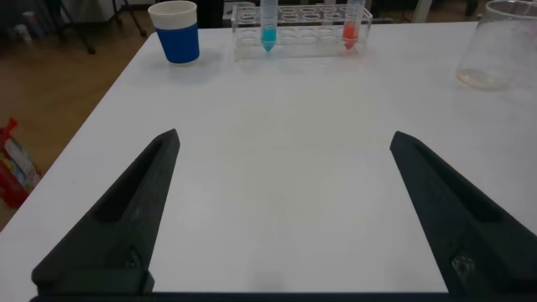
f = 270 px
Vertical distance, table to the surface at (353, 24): 6 centimetres
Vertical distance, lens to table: 23 centimetres
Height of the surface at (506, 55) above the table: 6 centimetres
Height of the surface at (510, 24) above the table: 10 centimetres
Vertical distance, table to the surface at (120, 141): 0 centimetres
